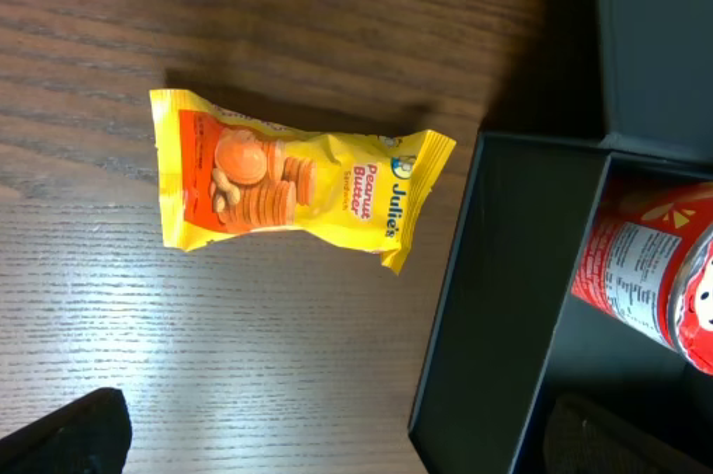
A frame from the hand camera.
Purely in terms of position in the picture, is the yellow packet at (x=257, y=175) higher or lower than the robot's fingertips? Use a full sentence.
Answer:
The yellow packet at (x=257, y=175) is higher in the picture.
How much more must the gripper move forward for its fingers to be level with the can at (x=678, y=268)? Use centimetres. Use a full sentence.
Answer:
The gripper's remaining advance to be level with the can at (x=678, y=268) is 7.0 cm.
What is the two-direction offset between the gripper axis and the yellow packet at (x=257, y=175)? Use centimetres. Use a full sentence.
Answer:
The in-plane displacement from the gripper axis to the yellow packet at (x=257, y=175) amounts to 2.9 cm left and 2.1 cm up.
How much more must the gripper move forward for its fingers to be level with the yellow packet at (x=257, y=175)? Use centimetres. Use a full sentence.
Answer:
The gripper's remaining advance to be level with the yellow packet at (x=257, y=175) is 10.3 cm.
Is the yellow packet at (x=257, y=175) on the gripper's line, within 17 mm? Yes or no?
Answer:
No.
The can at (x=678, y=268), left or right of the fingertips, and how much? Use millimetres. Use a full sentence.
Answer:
The off-center distance of the can at (x=678, y=268) from the gripper centerline is 122 mm right.
